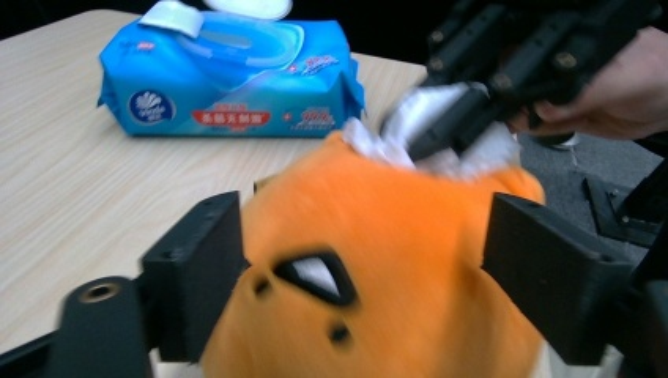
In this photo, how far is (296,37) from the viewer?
321 millimetres

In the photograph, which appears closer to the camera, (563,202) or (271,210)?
(271,210)

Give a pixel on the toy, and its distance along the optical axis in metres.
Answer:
[394,237], 0.114 metres

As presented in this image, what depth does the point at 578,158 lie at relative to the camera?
1.441 meters

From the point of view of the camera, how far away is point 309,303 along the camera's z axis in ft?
0.347

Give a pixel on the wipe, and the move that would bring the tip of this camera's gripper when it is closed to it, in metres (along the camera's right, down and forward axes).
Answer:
(490, 158), offset (0.059, -0.021, 0.037)

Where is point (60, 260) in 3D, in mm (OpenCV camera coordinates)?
(-162, 42, 200)

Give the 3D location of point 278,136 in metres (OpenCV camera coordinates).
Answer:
(-0.048, -0.046, 0.296)

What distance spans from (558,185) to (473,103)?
1.420 meters

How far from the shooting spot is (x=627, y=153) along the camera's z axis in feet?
4.883

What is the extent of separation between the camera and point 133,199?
0.784ft

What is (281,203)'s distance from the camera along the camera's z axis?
0.122 metres

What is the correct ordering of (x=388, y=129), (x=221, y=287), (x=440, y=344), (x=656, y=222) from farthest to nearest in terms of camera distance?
(x=656, y=222) > (x=388, y=129) > (x=440, y=344) > (x=221, y=287)

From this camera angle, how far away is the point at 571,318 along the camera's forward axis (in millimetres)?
65

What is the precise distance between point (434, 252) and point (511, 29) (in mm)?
124

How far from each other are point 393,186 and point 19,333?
0.198 metres

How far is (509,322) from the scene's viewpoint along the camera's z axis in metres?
0.103

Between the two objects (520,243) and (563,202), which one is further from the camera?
(563,202)
